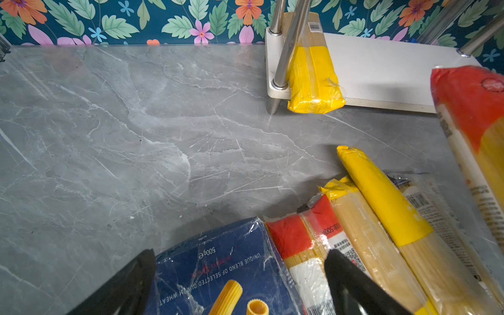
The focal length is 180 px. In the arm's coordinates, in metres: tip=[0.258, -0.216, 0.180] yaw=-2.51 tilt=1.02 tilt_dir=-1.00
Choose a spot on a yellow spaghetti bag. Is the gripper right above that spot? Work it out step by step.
Yellow spaghetti bag: at (449, 289)
Where the gripper would land: (234, 265)
Gap right in the picture ≈ 0.244 m
Gap up in the picture ≈ -0.021 m
Picture right, in the arm's axes = (cos(yaw), sin(yaw)) = (cos(-2.51), sin(-2.51)) = (-0.807, -0.590)
Picture up, in the arm's axes = (-sin(yaw), cos(yaw)) = (0.590, -0.807)
Move = gap right × picture right + gap up × picture up = 0.244 × (-0.807, -0.590) + (-0.021) × (0.590, -0.807) = (-0.209, -0.127) m
Goal = tip + move = (0.258, -0.216) + (-0.209, -0.127) = (0.049, -0.343) m
Distance to move = √((-0.209)² + (-0.127)²) = 0.245 m
Lined up (within 0.02 m)? 0.245 ≥ 0.02, so no
